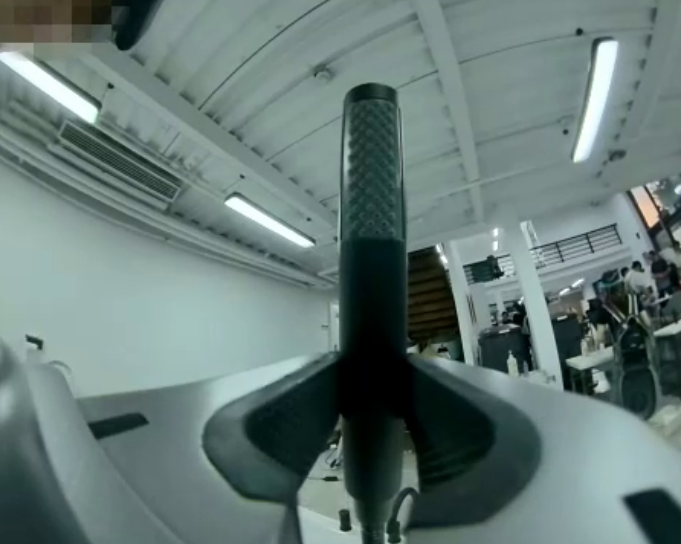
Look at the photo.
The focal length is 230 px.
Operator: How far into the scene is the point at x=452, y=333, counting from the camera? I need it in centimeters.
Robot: 353.1 centimeters.
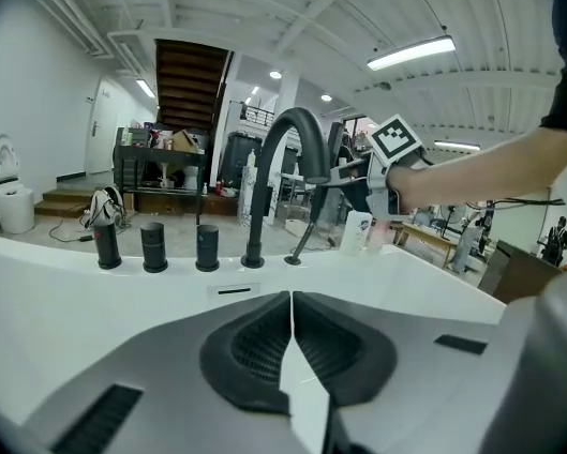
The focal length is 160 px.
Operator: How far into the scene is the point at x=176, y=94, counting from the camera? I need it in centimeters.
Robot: 229.0 centimeters.
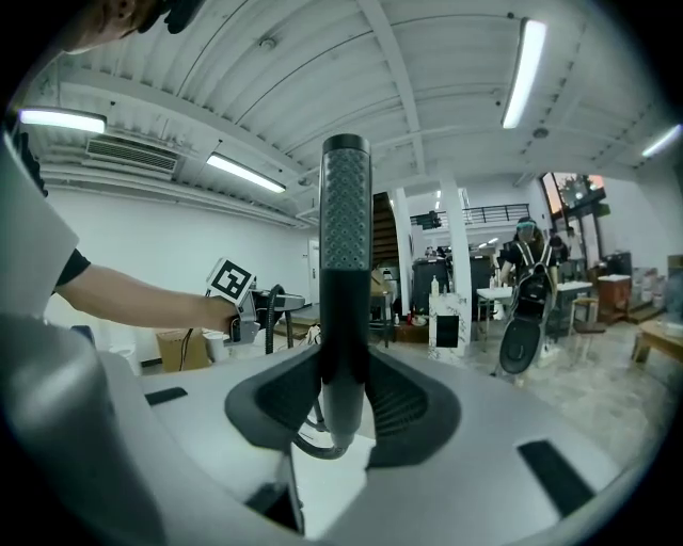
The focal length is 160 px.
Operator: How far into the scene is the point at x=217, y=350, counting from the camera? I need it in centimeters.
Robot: 184.0 centimeters.
